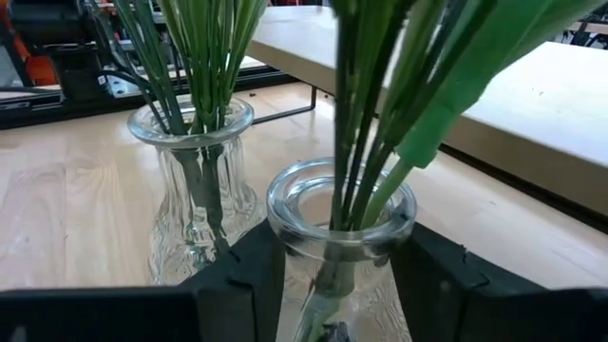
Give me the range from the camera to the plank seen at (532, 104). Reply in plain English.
That's 0.116m.
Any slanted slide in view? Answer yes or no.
No.
